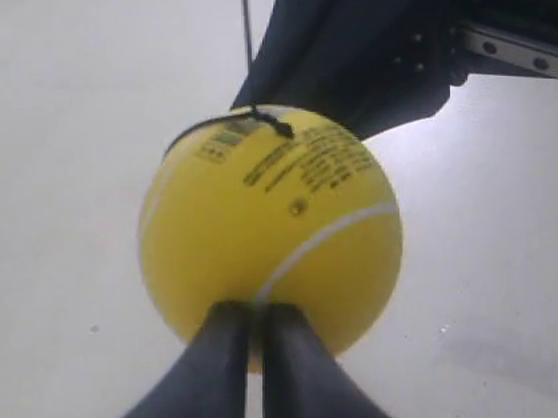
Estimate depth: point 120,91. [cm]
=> 54 centimeters
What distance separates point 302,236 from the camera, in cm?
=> 12 centimeters
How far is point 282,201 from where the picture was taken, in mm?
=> 125 millimeters
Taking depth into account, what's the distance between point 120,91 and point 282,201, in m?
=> 0.45 meters
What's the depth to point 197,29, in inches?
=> 24 inches
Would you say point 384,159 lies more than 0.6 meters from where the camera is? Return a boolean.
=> False
